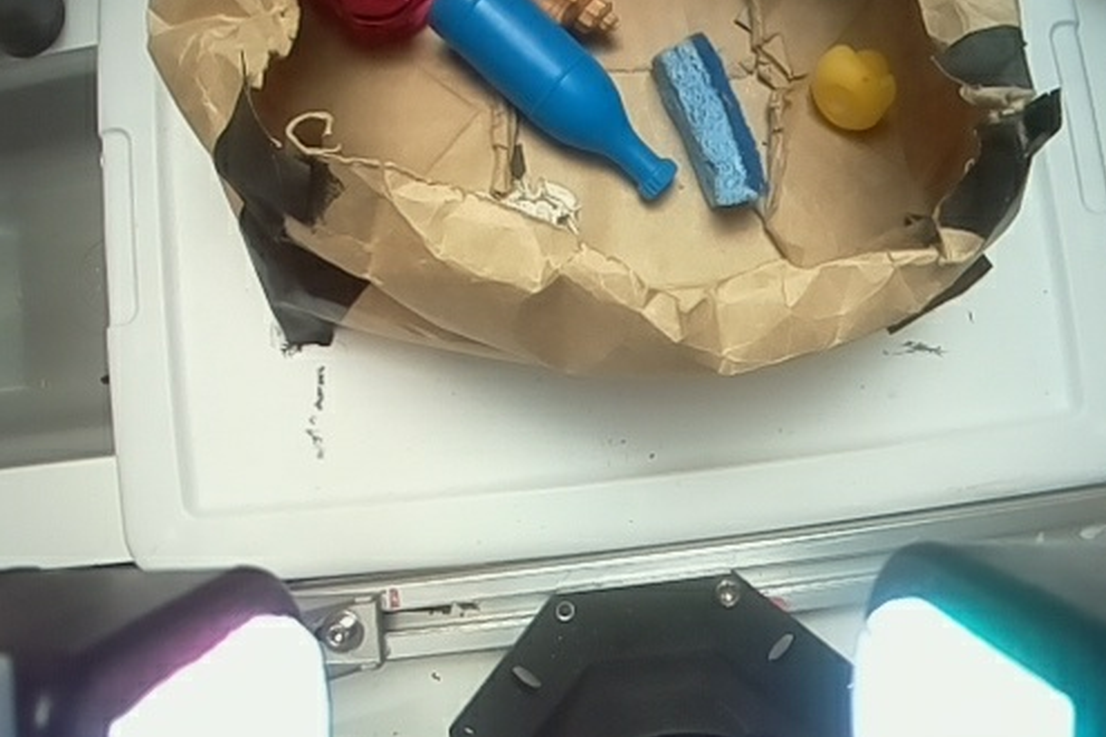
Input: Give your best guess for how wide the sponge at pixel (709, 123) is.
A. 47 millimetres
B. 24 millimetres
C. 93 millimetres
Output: B
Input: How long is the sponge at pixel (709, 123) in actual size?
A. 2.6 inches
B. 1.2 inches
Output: A
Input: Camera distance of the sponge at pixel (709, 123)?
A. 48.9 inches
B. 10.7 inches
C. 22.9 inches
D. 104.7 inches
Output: B
